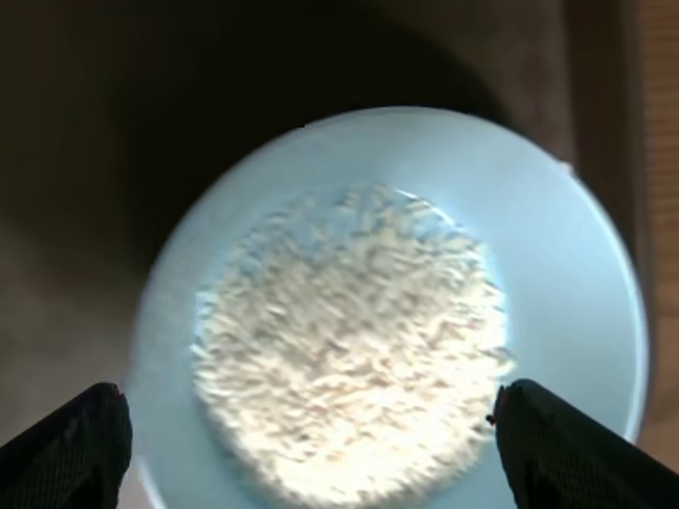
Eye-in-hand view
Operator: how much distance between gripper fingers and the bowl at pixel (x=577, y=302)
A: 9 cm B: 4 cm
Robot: A
